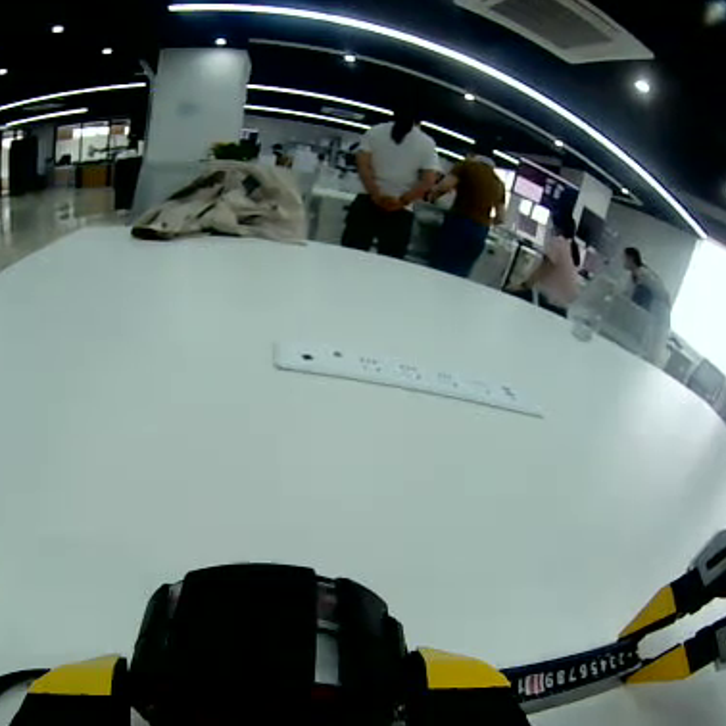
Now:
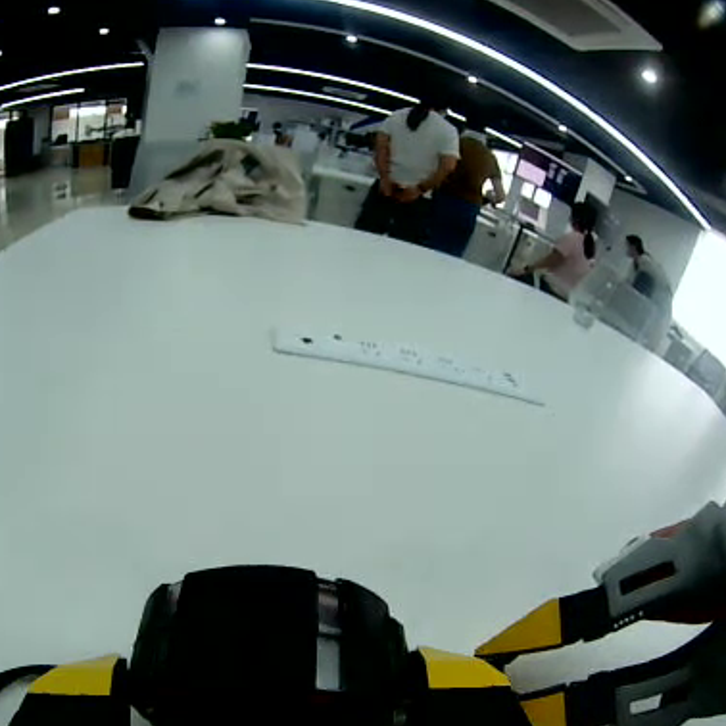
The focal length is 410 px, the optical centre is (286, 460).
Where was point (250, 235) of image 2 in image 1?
[252, 255]
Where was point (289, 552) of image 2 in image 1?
[289, 560]
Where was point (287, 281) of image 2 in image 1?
[287, 299]
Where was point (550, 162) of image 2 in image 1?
[547, 177]
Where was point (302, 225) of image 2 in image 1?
[303, 245]
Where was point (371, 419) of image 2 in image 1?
[371, 433]
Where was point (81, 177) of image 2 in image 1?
[84, 197]
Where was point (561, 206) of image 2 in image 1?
[559, 222]
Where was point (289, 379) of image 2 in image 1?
[289, 394]
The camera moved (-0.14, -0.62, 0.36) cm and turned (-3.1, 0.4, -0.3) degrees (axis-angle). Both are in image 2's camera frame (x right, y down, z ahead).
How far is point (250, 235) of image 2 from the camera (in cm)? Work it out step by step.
Match in image 1: (252, 255)
Lens distortion: too large to triangulate
Depth by eye ≈ 61.1 cm
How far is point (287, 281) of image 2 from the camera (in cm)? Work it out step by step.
Match in image 1: (287, 299)
Lens distortion: too large to triangulate
Depth by eye ≈ 46.8 cm
